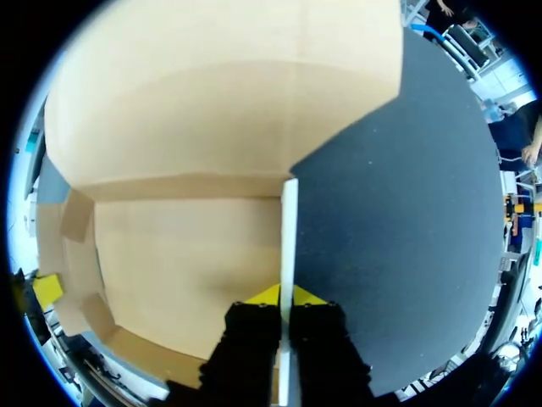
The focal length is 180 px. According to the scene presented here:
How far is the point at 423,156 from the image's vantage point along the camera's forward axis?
0.389ft

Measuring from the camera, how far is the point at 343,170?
115 millimetres

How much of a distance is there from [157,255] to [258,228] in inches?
3.03

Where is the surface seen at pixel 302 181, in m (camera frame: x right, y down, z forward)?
(0.013, -0.024, 0.113)

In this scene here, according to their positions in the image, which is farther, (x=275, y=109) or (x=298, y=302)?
(x=275, y=109)

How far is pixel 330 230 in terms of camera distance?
0.371ft

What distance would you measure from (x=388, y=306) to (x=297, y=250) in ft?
0.307

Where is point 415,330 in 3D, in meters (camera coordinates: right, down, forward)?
(0.136, 0.116, 0.116)

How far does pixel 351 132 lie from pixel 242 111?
0.082 m

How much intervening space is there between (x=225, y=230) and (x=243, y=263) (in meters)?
0.022

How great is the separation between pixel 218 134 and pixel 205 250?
0.080m

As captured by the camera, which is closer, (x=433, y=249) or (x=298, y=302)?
(x=298, y=302)

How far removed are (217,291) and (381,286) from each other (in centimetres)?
11.9

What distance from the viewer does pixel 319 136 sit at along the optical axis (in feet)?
0.375

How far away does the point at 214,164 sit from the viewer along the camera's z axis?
11.1 cm

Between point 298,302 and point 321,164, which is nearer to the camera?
point 298,302

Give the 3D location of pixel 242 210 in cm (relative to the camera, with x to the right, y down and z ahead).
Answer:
(-2.4, -0.4, 10.1)

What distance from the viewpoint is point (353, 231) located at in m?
0.114

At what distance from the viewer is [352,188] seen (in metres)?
0.115

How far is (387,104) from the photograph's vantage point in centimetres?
11.8

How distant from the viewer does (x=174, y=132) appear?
0.109 metres
